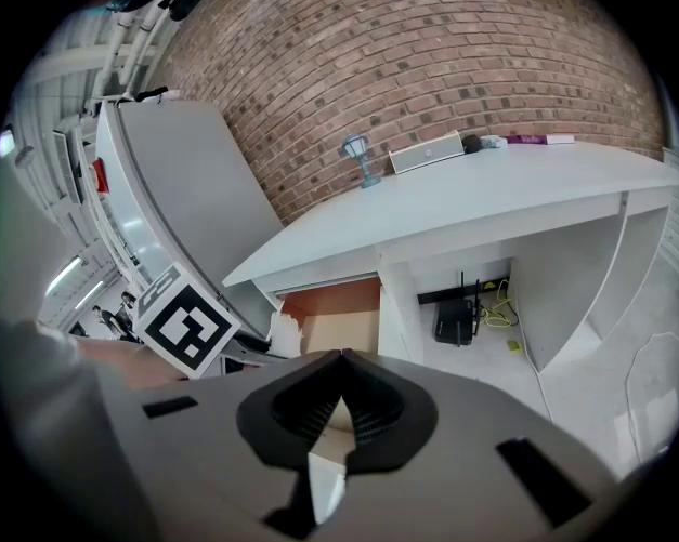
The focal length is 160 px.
How far away does the spot at <427, 157> sit from the point where this was shot? (in cm) Use a full sentence.
Answer:
The estimated depth of the spot at <427, 157> from the camera is 43.1 cm.
What's the distance from my viewpoint to the small blue lamp? (in cm) Use a full sentence. If it isn't there, say "missing".
Answer:
Along the camera's viewing axis, the small blue lamp is 46.5 cm out.
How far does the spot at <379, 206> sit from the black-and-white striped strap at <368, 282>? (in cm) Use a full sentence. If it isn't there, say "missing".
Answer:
missing
